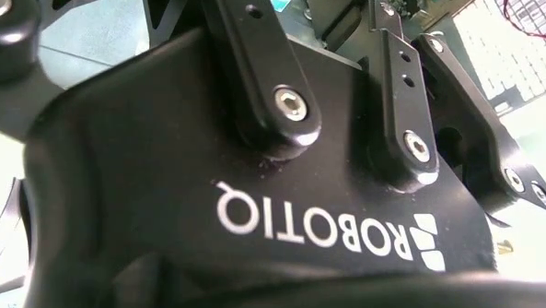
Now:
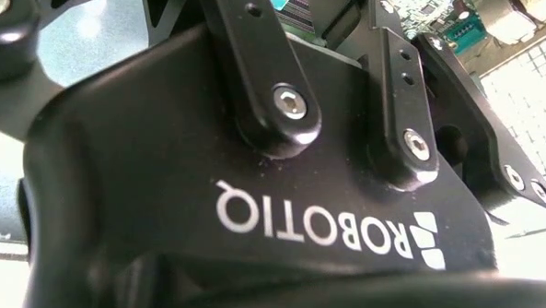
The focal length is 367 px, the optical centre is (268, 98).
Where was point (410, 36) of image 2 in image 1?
out of view
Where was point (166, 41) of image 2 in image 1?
on the gripper
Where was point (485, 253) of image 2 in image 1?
on the gripper
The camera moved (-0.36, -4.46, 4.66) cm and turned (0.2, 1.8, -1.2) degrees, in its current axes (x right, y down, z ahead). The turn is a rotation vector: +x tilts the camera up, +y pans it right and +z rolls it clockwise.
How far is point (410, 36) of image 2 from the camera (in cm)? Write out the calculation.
In image 1: out of view, so can't triangulate
Estimated depth ≈ 25.1 cm
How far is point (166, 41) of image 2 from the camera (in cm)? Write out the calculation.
In image 1: it moves with the camera, so can't triangulate
Estimated depth ≈ 8.0 cm
